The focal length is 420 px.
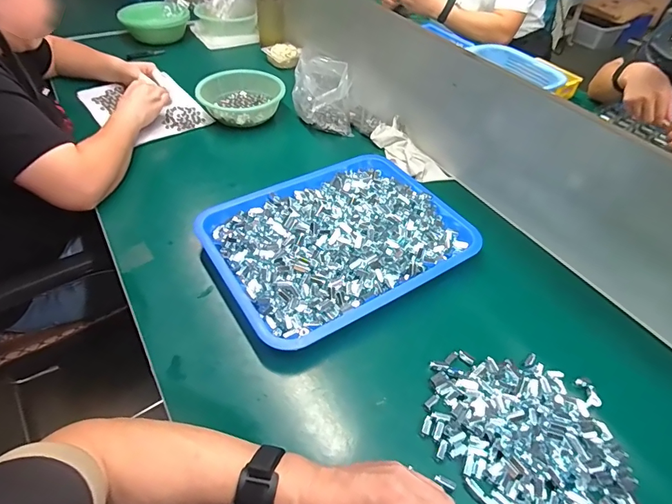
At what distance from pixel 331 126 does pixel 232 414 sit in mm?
648

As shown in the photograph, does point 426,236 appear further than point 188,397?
Yes

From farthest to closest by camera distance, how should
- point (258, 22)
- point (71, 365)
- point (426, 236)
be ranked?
point (258, 22), point (71, 365), point (426, 236)

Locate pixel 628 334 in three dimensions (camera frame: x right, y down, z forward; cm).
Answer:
(42.3, 11.9, 60.5)

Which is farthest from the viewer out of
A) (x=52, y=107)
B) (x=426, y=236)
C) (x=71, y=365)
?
(x=71, y=365)

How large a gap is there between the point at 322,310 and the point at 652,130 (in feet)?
2.827

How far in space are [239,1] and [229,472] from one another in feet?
4.030

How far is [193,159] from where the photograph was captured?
35.52 inches

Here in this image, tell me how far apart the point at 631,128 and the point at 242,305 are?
3.096 ft

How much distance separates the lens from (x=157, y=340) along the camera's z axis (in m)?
0.547

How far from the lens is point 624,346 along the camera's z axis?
1.965ft

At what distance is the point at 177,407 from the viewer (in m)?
0.488

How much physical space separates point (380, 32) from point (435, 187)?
348 mm

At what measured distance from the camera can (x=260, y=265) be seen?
597mm

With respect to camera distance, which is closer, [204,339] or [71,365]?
[204,339]

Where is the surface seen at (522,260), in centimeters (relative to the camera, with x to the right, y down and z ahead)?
(31.0, 1.5, 69.8)

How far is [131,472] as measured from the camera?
1.216ft

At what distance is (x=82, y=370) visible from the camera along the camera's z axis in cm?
99.4

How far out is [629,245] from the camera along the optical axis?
594 millimetres

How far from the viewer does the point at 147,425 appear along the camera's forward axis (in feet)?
1.327

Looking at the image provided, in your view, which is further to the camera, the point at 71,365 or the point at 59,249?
the point at 71,365

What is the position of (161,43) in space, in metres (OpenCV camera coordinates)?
(-0.509, -0.609, 1.222)

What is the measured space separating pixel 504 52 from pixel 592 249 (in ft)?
2.170
